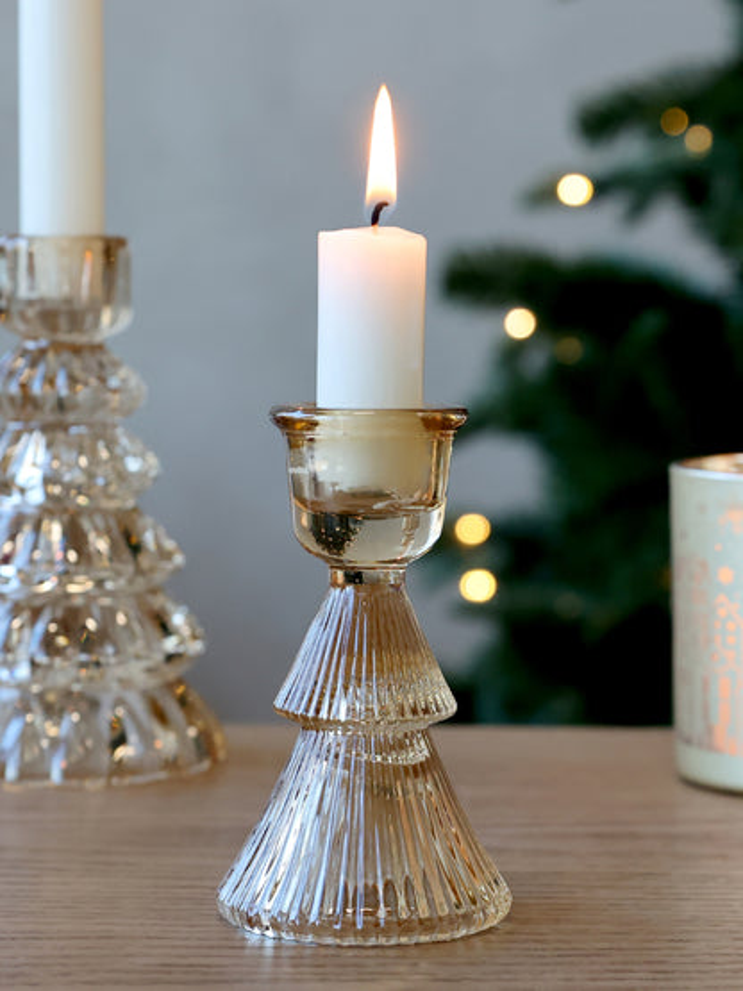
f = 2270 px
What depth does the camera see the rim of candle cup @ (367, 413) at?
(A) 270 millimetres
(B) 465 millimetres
(B)
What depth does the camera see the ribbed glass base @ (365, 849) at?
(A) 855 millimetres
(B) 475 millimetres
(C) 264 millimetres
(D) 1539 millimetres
(B)
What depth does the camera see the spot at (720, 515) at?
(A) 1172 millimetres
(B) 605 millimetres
(B)
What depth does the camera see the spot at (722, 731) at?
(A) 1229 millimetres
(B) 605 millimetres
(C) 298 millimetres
(B)
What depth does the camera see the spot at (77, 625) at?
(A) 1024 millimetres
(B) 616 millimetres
(B)
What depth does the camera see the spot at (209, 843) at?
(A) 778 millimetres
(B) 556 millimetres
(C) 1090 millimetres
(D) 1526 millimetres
(B)
